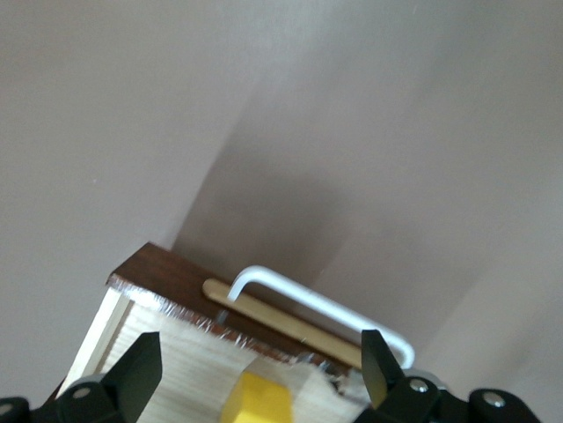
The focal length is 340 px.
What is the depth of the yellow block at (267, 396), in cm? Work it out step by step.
True size ≈ 5.6 cm
Edges: (229, 396), (291, 396)
Size in the image = 291 - 229 = 62 px
Depth = focal length × true size / size in the image = 340 × 5.6 / 62 = 30.7 cm
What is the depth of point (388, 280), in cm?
41.9
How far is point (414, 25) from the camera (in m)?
0.341
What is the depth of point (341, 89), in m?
0.357
